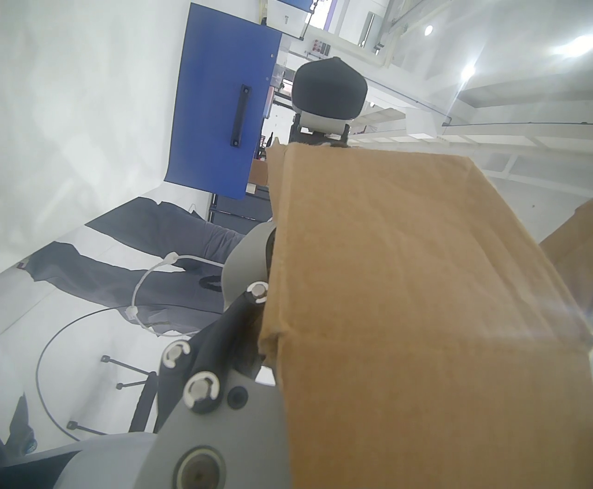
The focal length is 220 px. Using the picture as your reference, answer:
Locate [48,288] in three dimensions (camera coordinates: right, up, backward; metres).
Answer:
(-1.217, -0.227, -1.045)

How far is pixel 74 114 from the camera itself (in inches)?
8.14

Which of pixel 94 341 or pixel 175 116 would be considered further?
pixel 94 341

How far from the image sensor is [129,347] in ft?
6.869

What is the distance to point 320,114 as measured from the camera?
177 millimetres

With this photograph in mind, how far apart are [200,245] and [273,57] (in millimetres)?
650

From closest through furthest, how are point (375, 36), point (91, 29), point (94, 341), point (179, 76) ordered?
point (91, 29) → point (179, 76) → point (94, 341) → point (375, 36)

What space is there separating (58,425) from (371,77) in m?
7.790

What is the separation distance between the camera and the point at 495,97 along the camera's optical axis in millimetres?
4483

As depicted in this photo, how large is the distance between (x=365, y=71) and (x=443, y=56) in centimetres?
181.8

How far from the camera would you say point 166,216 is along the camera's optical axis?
0.876 metres

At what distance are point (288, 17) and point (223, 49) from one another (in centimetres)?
620.8

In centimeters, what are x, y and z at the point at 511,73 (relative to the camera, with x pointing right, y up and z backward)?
(434.7, 331.8, -380.0)

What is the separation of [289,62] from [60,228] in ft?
23.333

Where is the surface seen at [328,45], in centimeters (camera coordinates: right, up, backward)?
(98.9, 491.3, -525.4)

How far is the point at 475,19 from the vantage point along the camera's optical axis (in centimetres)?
387.4

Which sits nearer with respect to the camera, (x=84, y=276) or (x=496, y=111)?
(x=84, y=276)

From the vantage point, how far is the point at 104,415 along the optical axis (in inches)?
70.18

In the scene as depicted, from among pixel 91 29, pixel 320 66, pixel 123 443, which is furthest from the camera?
pixel 123 443

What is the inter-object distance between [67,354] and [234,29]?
74.33 inches

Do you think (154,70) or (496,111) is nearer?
(154,70)

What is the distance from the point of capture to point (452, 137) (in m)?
5.509

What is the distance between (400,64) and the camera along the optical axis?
19.197ft
